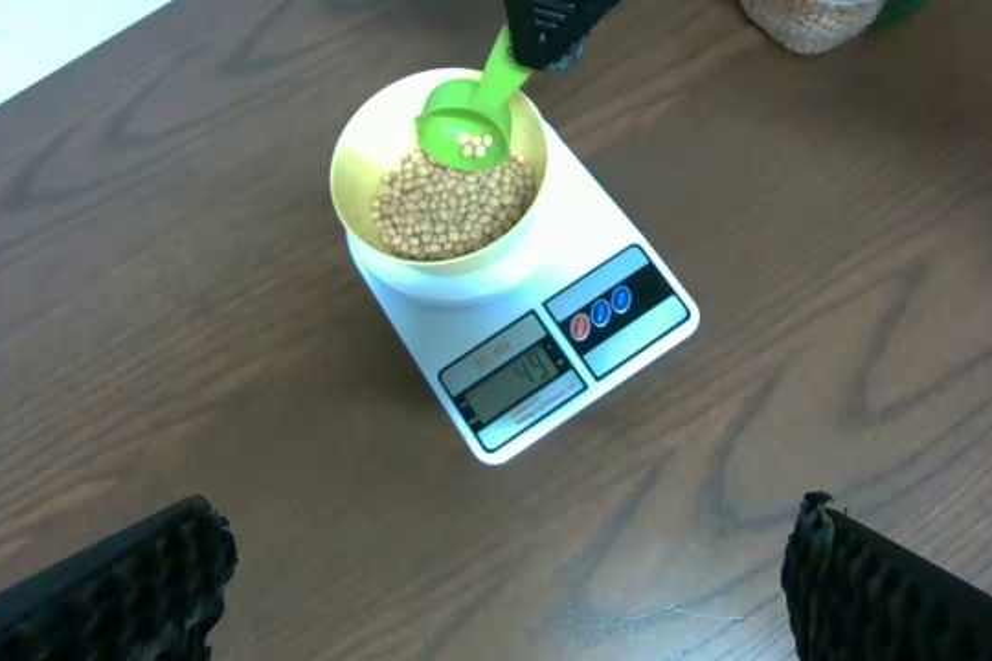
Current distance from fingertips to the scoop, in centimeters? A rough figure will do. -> Around 22 centimetres, I'd say.
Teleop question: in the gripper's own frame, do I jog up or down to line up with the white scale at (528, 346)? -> In the gripper frame, the vertical direction toward the white scale at (528, 346) is down.
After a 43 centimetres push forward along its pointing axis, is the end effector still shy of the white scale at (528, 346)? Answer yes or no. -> No
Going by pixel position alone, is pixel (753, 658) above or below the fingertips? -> In the camera image, pixel (753, 658) is below the fingertips.
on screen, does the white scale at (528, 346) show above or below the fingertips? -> In the frame, the white scale at (528, 346) is above the fingertips.
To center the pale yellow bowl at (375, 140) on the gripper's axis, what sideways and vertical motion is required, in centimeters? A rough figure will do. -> Just 8 centimetres to the left and 2 centimetres up.
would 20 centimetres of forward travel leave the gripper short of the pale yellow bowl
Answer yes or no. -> Yes
